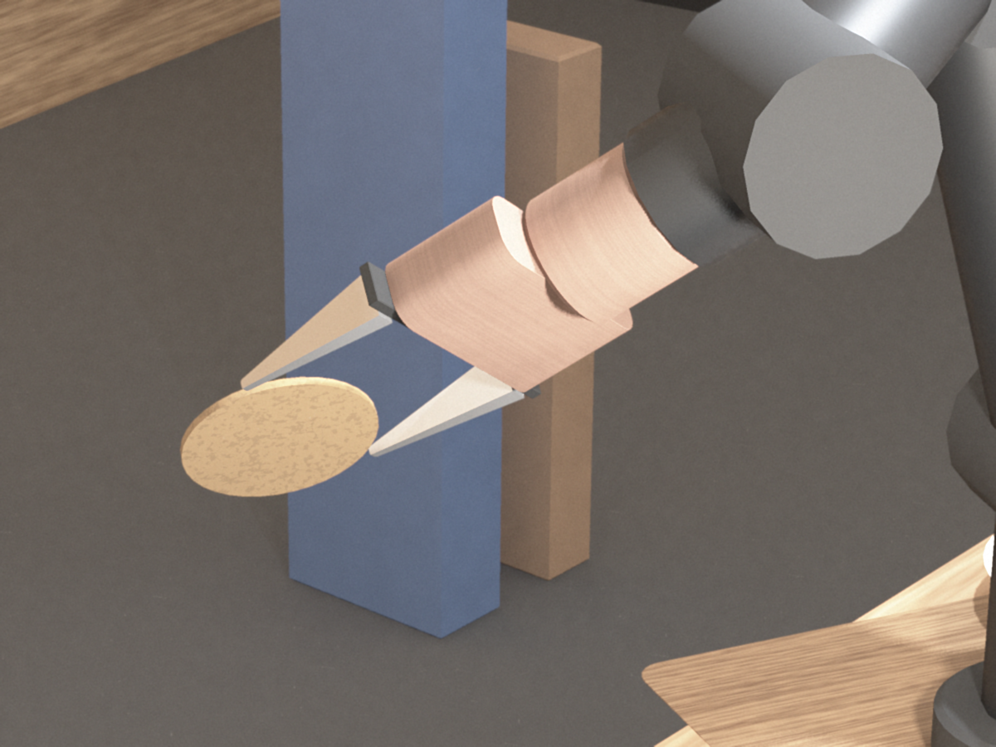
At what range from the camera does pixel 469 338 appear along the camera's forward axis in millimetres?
1515

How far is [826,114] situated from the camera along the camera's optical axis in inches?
55.51

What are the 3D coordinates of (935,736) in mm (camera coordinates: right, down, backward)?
(239, 198, -1788)

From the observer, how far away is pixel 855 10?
4.821ft

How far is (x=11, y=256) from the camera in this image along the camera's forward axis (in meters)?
4.494

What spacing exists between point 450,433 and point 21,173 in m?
1.605

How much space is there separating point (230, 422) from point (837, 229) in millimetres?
315

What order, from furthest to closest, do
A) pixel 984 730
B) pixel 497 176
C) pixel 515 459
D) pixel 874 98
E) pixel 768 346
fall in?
1. pixel 768 346
2. pixel 515 459
3. pixel 497 176
4. pixel 984 730
5. pixel 874 98

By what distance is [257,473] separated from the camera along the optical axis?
63.09 inches

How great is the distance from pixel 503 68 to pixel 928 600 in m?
1.409

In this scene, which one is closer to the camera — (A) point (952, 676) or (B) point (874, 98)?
(B) point (874, 98)

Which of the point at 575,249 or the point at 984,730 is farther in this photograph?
the point at 984,730

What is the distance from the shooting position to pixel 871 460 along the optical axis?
3906 mm

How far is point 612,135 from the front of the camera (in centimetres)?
499.3

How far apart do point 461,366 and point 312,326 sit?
6.078ft

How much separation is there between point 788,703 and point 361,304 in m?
0.477

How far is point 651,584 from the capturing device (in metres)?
3.597

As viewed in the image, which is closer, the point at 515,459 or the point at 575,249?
the point at 575,249

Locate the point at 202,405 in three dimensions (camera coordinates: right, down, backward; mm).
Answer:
(-364, 39, -4034)

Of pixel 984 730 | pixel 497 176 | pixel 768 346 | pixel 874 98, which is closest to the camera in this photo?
pixel 874 98

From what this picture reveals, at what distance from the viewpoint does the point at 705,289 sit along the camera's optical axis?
441.1 centimetres

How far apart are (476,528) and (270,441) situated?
189.1 cm

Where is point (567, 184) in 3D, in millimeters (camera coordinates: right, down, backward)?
(32, -86, -1493)
